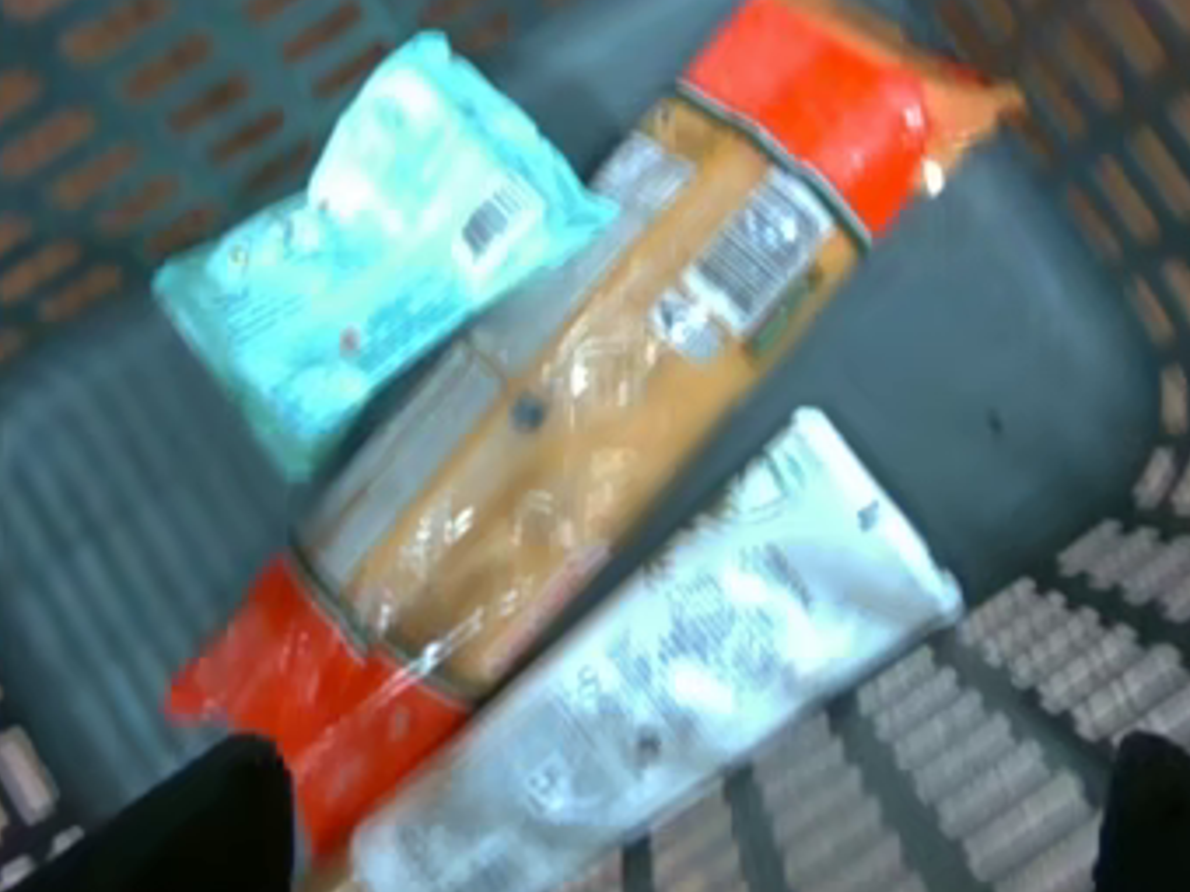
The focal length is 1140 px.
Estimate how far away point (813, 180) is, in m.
0.330
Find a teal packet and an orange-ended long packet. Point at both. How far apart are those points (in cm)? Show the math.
Teal packet: pixel (446, 204), depth ≈ 33.6 cm
Orange-ended long packet: pixel (820, 124), depth ≈ 33.3 cm
Offset across the image ≈ 11.2 cm
Depth offset = 33.6 - 33.3 = 0.3 cm
Total distance = √(offset across the image² + depth offset²) = √(11.2² + 0.3²) = 11.2 cm
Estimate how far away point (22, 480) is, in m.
0.366
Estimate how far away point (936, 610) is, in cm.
34.5
